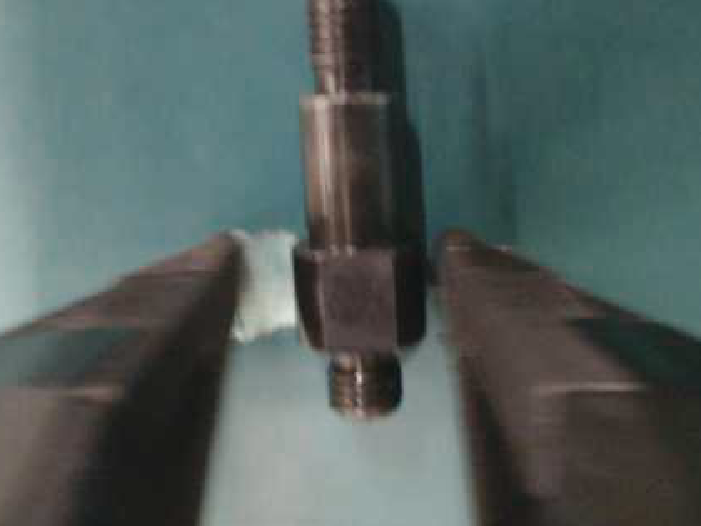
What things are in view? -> A threaded metal part, two dark gripper fingers, a whitish patch and a blue-green surface
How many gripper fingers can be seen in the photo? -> Two
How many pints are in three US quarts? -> Six pints
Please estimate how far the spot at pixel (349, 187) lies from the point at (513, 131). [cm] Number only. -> 2.7
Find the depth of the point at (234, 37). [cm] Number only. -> 16.1
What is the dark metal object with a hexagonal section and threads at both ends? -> It looks like a threaded metal fitting or standoff.
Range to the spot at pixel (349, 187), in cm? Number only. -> 16.7
